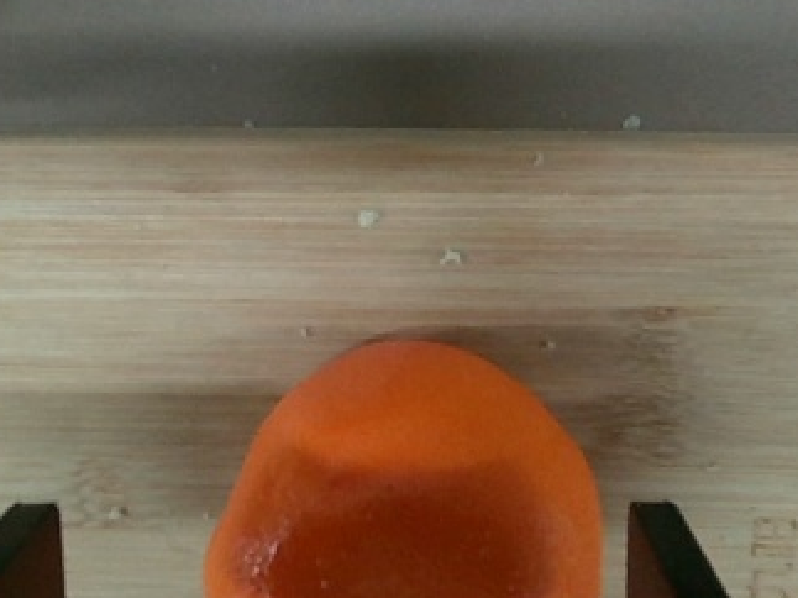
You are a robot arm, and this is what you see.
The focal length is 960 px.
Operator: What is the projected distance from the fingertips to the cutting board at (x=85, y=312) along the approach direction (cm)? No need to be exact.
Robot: 5 cm.
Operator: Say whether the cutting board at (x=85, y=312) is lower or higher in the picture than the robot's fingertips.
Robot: Higher.
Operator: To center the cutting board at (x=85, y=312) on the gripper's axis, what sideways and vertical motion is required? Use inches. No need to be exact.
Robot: 2 in to the left, 1 in up.
